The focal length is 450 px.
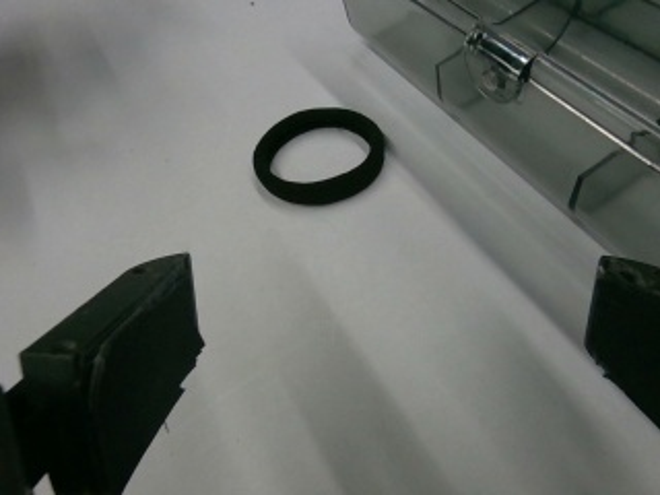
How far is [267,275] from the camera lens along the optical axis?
15.1 cm

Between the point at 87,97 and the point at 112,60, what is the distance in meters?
0.027

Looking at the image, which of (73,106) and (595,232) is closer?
(595,232)

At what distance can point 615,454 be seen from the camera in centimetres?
10.1

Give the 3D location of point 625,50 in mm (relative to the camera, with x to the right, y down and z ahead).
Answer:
(102, -68, 148)

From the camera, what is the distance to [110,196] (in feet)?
0.622

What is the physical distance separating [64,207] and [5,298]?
1.66 inches

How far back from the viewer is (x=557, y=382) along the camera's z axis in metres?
0.111

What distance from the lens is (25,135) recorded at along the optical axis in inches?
8.99

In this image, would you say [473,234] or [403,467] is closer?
[403,467]

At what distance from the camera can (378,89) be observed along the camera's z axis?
18.0 cm

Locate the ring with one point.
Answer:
(320, 192)

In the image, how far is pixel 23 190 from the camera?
8.15 inches

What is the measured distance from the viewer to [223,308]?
149 mm

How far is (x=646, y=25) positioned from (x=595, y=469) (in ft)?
0.472

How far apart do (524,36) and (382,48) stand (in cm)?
5.2

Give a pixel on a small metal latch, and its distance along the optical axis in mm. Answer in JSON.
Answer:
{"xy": [496, 56], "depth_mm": 109}

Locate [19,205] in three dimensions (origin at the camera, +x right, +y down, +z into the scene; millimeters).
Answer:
(-136, -19, 203)

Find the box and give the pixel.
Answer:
[640,124]

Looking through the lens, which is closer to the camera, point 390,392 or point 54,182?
point 390,392
